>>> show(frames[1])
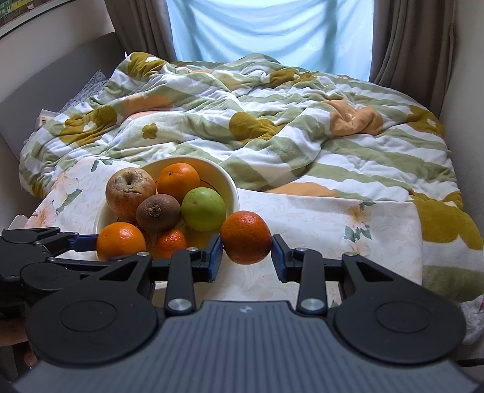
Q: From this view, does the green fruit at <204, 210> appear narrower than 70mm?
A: Yep.
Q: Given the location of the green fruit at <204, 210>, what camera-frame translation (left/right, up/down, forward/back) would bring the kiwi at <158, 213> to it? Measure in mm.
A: Right: 47mm / up: 3mm / forward: 12mm.
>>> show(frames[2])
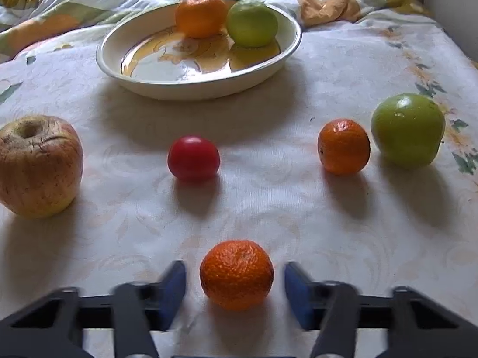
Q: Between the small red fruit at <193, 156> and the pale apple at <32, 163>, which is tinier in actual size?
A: The small red fruit.
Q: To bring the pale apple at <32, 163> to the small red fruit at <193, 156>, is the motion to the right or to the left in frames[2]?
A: Right.
